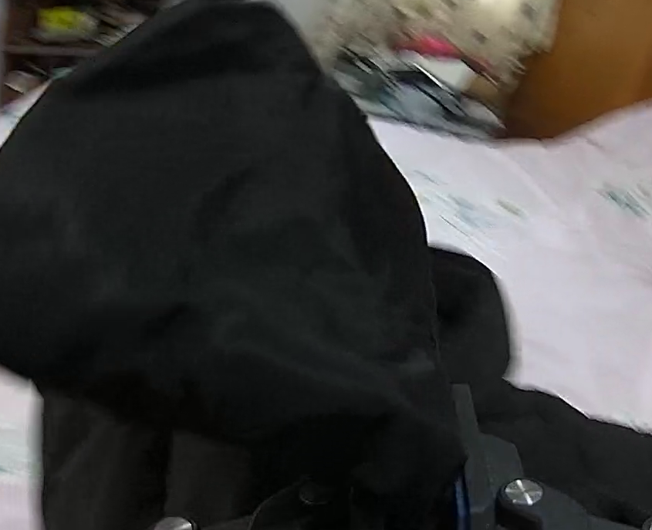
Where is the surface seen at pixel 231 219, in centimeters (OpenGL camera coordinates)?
(-1.7, 0.8, -8.2)

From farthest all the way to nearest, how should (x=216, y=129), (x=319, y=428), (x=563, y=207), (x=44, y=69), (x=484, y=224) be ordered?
1. (x=44, y=69)
2. (x=563, y=207)
3. (x=484, y=224)
4. (x=216, y=129)
5. (x=319, y=428)

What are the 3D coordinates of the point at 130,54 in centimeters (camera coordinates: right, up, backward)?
(-4.3, 4.4, -8.9)

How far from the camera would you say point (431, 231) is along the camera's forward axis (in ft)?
2.44

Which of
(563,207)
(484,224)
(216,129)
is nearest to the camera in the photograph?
(216,129)

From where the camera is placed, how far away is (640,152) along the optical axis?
1.16 metres

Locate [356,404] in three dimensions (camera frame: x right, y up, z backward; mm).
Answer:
(4, -20, -68)

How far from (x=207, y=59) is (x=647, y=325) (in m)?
0.79

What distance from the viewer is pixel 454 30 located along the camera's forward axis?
5.748 feet

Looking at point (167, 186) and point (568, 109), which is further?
point (568, 109)

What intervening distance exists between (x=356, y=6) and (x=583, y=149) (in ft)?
3.35

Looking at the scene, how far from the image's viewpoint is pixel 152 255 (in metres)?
0.07

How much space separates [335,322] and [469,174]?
3.318ft

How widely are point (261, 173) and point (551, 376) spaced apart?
20.54 inches

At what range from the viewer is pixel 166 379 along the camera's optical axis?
67 mm

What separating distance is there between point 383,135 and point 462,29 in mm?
1015

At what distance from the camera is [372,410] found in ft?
0.22

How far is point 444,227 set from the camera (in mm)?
767

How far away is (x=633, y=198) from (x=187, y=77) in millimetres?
1319

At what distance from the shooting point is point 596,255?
819mm

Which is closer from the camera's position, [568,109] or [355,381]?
[355,381]

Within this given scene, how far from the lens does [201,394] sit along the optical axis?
0.07m

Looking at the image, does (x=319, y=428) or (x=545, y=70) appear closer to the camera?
(x=319, y=428)
